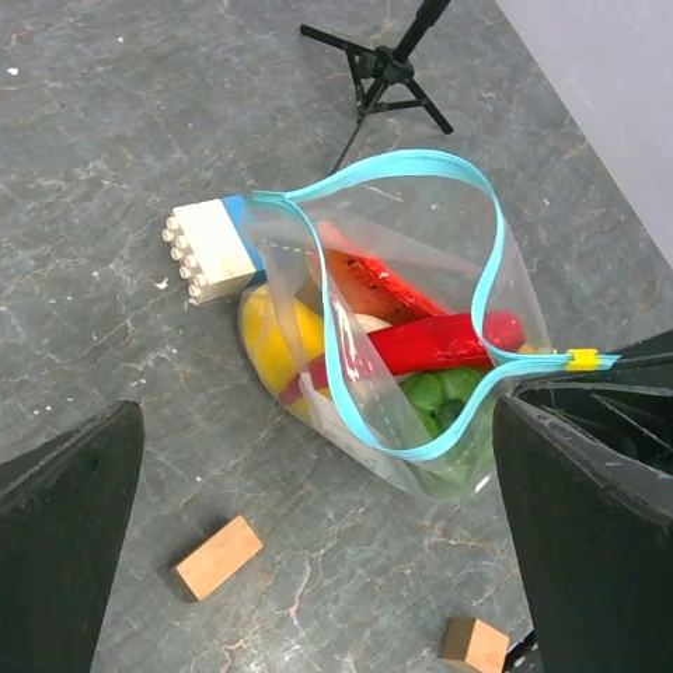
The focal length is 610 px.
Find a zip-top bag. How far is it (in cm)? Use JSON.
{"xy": [377, 389], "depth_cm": 29.0}
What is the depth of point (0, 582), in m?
0.084
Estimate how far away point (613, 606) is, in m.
0.088
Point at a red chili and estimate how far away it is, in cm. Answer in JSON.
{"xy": [431, 344], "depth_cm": 32.0}
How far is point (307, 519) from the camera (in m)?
0.417
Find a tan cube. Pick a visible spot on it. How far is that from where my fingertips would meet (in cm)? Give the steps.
Where the fingertips would meet: at (316, 414), depth ~ 14.9 cm
Tan cube: at (233, 546), depth ~ 36.6 cm
Ahead = object depth - fingertip depth = 36.6 - 14.9 = 21.7 cm
Right of the fingertips ~ -5.3 cm
Down from the fingertips ~ 10.7 cm
Total distance = sqrt(ahead**2 + right**2 + down**2) = sqrt(21.7**2 + (-5.3)**2 + 10.7**2) = 24.8 cm
